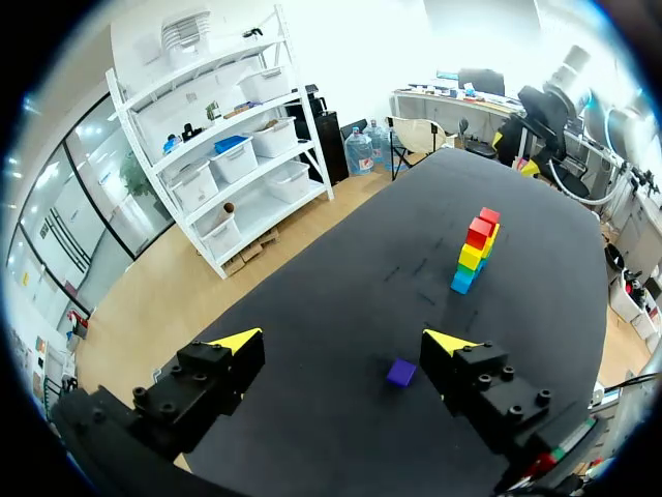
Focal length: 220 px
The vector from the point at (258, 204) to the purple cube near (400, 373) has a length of 1.78 m.
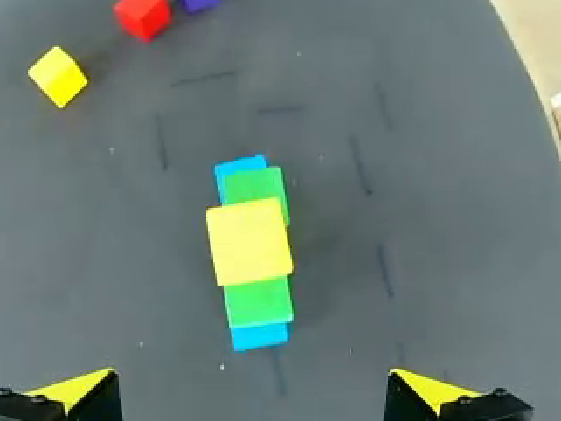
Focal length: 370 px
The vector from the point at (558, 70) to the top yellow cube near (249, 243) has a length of 1.84 m.
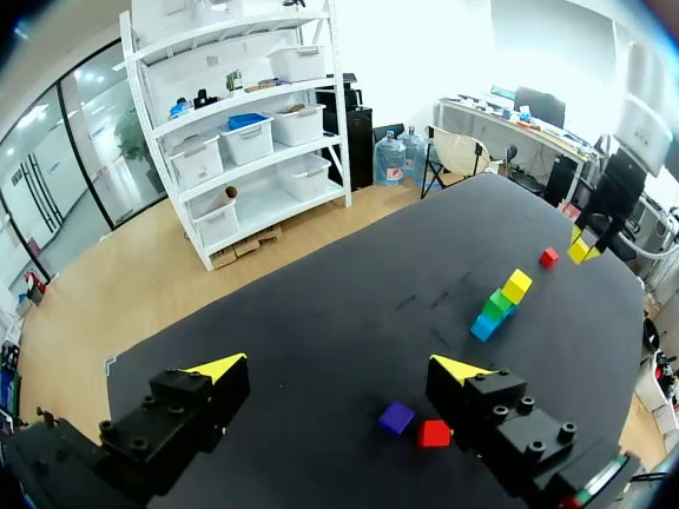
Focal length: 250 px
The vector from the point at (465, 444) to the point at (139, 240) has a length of 2.69 m.
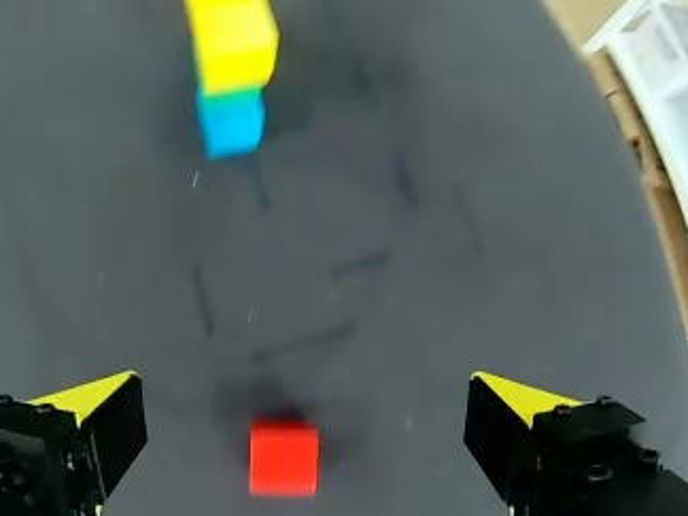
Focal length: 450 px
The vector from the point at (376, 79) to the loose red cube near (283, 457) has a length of 0.23 m.
